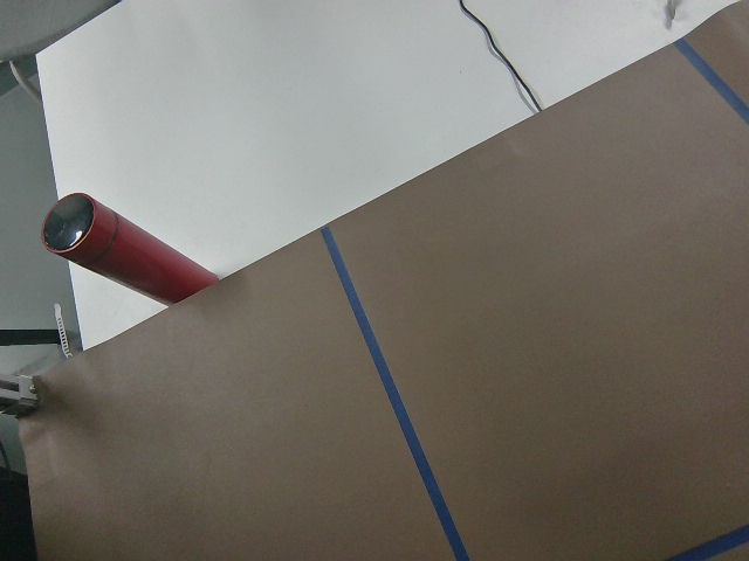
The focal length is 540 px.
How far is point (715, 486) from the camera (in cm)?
40.7
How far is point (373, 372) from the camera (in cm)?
51.1
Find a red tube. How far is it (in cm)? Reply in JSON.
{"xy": [84, 233], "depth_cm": 50.9}
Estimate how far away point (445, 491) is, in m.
0.459
